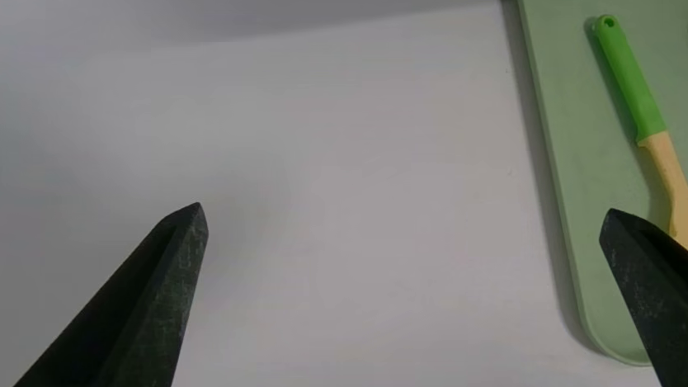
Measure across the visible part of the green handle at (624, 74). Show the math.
Physical size ≈ 7.5 cm
Opposite edges: (599, 18), (652, 134)
Apparent size = √((652 - 599)² + (134 - 18)²) = 128 px
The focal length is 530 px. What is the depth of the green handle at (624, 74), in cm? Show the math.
Distance = focal length × physical size / apparent size = 530 × 7.5 / 128 = 31.1 cm
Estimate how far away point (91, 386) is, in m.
0.073
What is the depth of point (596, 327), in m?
0.301
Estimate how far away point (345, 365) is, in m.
0.295
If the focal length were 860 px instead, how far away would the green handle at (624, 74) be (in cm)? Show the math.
Distance = focal length × physical size / apparent size = 860 × 7.5 / 128 = 50.4 cm
